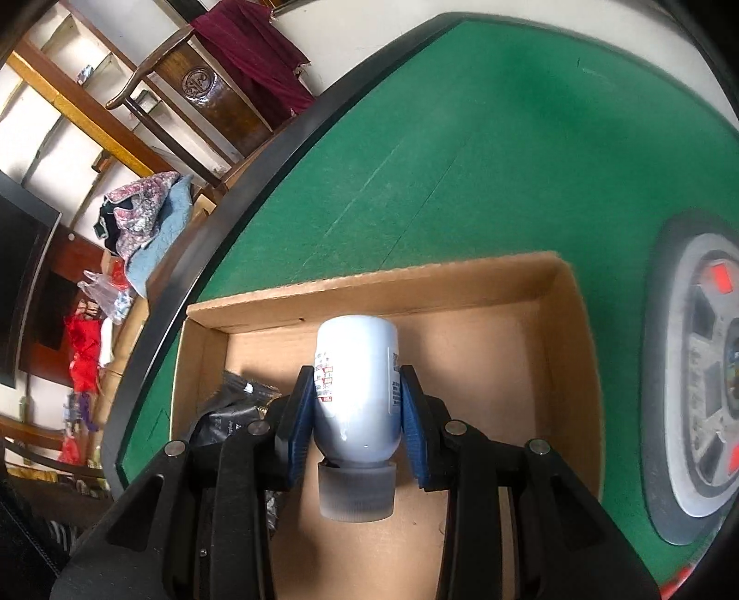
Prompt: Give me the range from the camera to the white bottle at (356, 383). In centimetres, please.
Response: roughly 9.9 centimetres

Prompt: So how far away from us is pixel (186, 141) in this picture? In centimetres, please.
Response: roughly 123.3 centimetres

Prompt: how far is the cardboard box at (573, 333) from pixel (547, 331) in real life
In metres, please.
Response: roughly 0.021 metres

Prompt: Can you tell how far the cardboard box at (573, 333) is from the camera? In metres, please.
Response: roughly 0.082 metres

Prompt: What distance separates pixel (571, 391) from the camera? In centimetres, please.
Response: roughly 8.1 centimetres

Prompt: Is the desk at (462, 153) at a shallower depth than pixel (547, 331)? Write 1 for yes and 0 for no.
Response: 0

